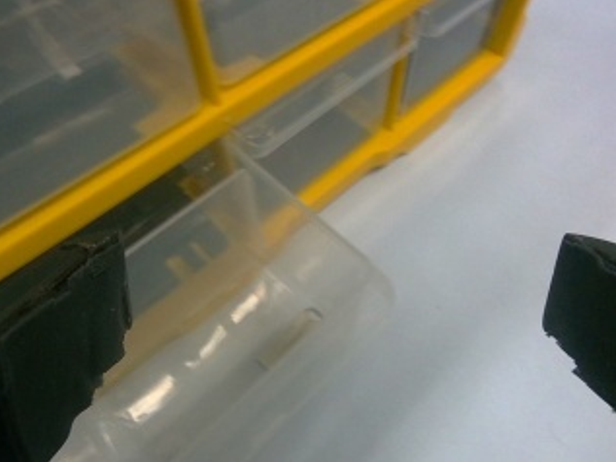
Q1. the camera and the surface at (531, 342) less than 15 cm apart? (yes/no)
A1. No.

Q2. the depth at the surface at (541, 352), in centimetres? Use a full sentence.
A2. The surface at (541, 352) sits 22.6 cm from the camera.

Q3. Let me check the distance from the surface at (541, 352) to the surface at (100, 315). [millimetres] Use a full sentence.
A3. The distance separating the surface at (541, 352) and the surface at (100, 315) is roughly 227 mm.

